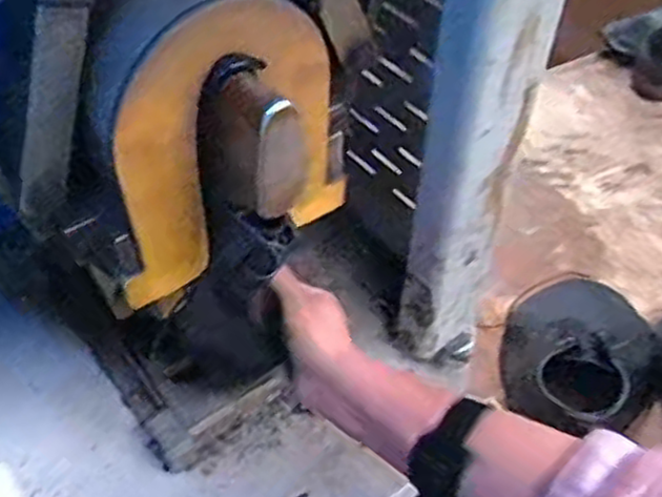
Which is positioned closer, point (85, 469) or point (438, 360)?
point (85, 469)

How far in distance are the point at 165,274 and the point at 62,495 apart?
0.883 feet

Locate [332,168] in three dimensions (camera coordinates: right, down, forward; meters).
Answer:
(0.000, -0.048, 0.478)

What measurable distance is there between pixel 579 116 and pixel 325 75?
0.948 meters

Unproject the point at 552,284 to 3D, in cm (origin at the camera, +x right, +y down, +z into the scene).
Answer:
(28.5, 4.7, 104.3)

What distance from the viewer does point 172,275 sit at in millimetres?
448

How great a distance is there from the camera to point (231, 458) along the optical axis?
2.075ft

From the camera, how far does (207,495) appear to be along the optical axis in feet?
2.007

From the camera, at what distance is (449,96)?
508 millimetres

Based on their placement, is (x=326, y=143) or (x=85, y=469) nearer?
(x=326, y=143)

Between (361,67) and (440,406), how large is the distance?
0.316 metres

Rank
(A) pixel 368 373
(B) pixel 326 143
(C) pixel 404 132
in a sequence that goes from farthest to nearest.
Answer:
(C) pixel 404 132 → (A) pixel 368 373 → (B) pixel 326 143

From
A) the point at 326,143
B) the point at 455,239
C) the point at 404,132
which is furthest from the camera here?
the point at 404,132

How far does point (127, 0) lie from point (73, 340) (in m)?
0.394

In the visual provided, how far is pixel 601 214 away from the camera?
1.116 metres

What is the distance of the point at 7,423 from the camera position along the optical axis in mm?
638

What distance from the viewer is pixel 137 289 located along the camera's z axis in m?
0.441

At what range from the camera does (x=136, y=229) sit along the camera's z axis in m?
0.408

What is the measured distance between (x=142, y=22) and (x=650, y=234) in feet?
2.963

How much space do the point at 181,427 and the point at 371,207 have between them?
0.916ft

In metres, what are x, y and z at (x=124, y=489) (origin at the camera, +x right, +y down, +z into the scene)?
(-0.166, 0.194, 0.610)

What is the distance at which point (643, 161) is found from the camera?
3.900 feet

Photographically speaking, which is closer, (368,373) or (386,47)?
(368,373)
